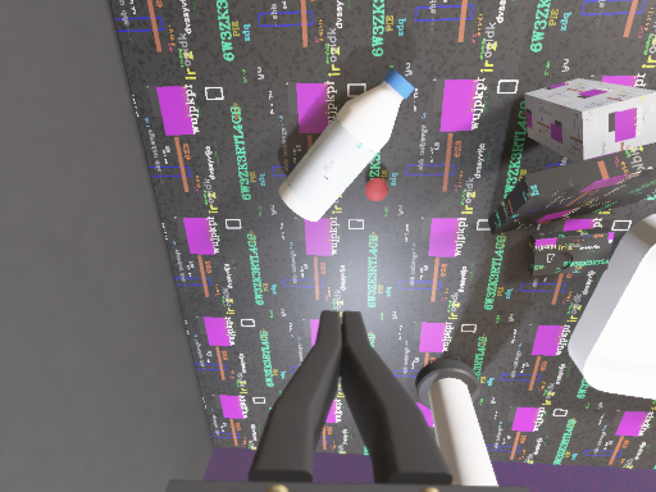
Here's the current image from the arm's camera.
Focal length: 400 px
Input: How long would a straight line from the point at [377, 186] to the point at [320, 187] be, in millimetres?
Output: 69 mm
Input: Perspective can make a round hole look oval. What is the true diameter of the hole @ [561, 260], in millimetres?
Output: 25 mm
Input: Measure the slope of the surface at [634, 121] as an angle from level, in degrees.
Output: 0°
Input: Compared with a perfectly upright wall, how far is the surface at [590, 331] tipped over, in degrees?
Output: 0°
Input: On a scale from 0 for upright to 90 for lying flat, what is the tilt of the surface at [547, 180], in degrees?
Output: 55°
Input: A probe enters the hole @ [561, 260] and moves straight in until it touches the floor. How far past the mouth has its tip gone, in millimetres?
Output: 3 mm
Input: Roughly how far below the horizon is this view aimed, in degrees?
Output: 63°
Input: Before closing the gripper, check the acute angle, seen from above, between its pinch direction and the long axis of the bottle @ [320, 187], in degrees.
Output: 54°
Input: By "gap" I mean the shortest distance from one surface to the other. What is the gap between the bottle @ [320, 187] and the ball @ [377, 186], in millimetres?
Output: 20 mm
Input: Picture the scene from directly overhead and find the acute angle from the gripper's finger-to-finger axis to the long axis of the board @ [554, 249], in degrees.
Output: 11°
